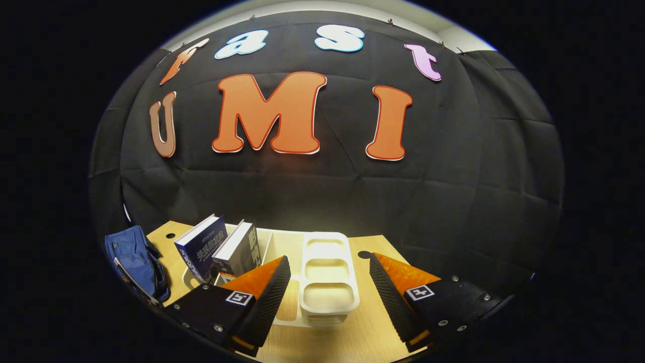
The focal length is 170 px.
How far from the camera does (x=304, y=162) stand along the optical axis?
51.2 cm

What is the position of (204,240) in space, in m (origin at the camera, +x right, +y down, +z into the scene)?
(-0.236, 0.123, 0.241)

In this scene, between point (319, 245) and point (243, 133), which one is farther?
point (243, 133)

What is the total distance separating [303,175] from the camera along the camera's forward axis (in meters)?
0.529

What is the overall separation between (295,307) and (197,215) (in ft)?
1.941

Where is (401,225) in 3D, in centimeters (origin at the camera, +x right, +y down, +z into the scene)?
(35.3, 20.4, 65.9)

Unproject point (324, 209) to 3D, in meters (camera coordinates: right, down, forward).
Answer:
(0.003, 0.097, 0.588)

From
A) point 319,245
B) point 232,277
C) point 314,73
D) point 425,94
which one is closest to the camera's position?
point 232,277

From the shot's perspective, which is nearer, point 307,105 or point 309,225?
point 307,105

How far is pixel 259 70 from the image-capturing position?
1.271ft

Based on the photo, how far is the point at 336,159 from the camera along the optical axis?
52.1 centimetres

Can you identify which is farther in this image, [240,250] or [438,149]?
[438,149]

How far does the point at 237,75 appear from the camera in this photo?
0.374 meters

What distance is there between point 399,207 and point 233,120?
0.724m

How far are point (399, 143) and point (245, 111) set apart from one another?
54.1 centimetres

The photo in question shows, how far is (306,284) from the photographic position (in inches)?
9.13

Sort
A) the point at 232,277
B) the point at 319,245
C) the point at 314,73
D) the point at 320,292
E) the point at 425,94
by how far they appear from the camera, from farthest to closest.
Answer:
the point at 425,94
the point at 314,73
the point at 319,245
the point at 320,292
the point at 232,277

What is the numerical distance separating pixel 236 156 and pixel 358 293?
53.7 centimetres

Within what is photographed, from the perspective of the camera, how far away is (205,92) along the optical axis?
1.228 ft

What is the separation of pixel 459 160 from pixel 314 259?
807mm

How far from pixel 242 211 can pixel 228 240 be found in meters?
0.355

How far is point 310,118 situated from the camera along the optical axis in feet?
1.503

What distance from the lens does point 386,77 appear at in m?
0.449
